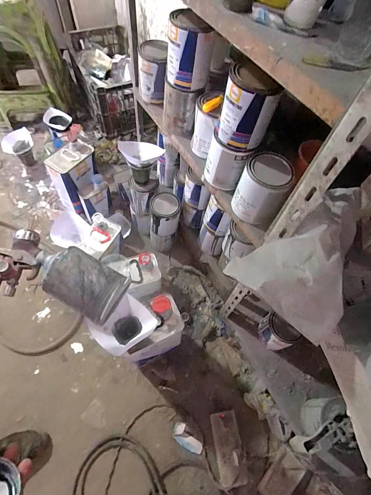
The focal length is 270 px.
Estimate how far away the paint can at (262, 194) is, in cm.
62.3
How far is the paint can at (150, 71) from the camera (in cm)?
81.5
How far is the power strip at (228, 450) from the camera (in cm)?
78.1
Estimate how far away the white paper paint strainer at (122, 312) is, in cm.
57.6
